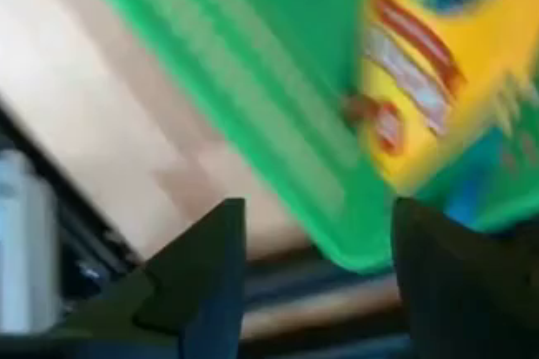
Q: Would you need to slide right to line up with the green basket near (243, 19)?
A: No.
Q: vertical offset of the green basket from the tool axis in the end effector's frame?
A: Up by 2.7 centimeters.
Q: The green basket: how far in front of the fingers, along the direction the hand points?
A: 8.9 centimeters.
